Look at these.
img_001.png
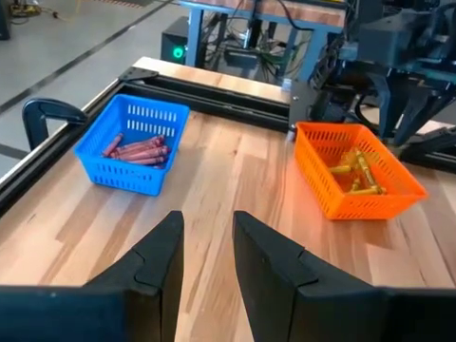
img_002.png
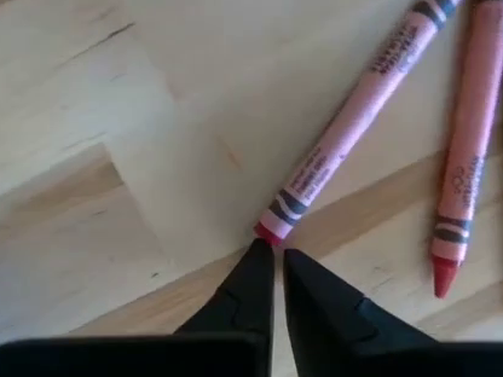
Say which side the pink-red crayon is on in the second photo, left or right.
Right.

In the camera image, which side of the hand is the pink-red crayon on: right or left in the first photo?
Left.

